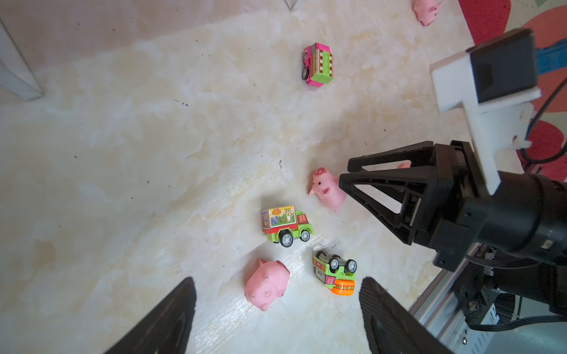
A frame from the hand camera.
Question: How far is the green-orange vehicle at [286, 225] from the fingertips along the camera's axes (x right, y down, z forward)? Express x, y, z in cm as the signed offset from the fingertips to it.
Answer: [0.8, -0.1, 10.6]

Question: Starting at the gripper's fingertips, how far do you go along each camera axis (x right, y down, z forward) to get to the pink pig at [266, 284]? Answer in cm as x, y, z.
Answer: [-1.1, 4.7, 9.1]

